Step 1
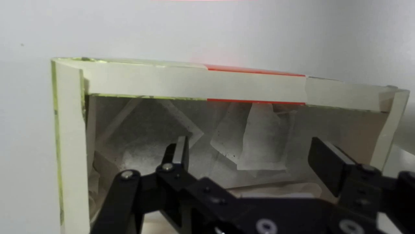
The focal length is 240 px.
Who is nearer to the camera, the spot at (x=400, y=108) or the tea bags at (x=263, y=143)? spot at (x=400, y=108)
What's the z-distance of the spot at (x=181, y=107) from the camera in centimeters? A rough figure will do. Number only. 21
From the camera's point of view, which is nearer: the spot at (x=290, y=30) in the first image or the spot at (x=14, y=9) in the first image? spot at (x=14, y=9) in the first image
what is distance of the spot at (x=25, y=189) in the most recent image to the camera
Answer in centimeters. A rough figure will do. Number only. 27
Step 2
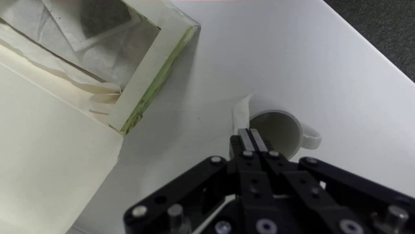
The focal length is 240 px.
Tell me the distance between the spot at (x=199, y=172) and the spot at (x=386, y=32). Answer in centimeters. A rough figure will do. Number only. 144
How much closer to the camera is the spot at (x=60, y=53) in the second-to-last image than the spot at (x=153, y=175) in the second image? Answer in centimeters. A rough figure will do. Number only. 17
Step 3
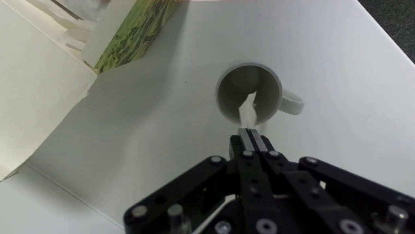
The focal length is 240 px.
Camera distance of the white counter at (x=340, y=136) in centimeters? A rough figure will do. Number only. 37
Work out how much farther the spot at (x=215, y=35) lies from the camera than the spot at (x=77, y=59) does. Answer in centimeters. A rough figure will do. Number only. 10
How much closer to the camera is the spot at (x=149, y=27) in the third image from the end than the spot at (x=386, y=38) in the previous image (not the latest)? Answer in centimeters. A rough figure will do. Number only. 92
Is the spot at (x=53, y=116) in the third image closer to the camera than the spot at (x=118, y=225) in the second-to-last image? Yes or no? No.
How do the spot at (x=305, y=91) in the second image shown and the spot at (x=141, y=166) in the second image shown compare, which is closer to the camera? spot at (x=305, y=91) in the second image shown
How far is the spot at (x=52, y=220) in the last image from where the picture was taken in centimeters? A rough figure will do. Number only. 48
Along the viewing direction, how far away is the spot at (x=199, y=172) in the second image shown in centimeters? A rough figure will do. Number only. 11
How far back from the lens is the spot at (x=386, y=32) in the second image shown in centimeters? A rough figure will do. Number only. 117
